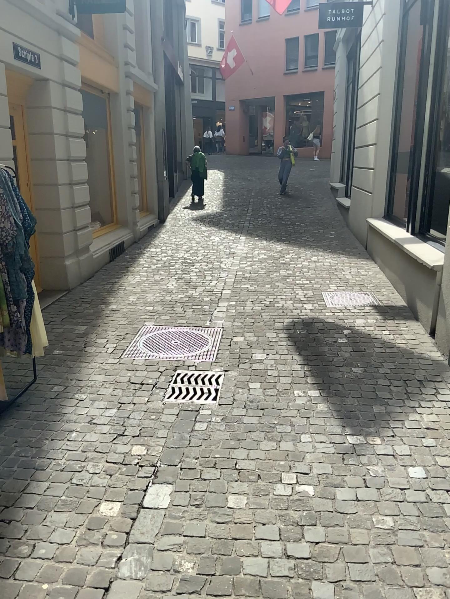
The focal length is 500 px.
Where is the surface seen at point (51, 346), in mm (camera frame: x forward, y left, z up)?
(4367, 1510, -468)

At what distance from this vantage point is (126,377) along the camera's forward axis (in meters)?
3.82

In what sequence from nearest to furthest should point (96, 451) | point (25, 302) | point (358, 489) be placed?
point (358, 489)
point (96, 451)
point (25, 302)

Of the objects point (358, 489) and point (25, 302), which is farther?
point (25, 302)

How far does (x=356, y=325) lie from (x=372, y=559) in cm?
306

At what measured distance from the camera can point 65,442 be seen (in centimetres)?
290

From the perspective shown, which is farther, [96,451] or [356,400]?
[356,400]

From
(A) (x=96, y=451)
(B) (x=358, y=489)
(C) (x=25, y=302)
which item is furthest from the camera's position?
(C) (x=25, y=302)

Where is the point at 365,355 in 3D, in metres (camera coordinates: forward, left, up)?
(4.17, -1.18, -0.53)

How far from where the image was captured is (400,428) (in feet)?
9.91

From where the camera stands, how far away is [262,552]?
2068mm

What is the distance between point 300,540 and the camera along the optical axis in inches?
83.7

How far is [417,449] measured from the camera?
2.80 metres

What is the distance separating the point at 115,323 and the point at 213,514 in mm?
2823

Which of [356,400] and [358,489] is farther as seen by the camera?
[356,400]

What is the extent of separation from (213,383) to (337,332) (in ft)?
5.13

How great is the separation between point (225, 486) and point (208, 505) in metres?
0.16

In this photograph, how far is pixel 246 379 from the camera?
3787 mm

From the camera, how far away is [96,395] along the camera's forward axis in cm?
352

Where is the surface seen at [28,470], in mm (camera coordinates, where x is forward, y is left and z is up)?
(2605, 1023, -928)

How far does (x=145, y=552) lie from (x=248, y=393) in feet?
5.28

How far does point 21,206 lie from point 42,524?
1.96m

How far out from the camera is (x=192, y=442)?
292 cm
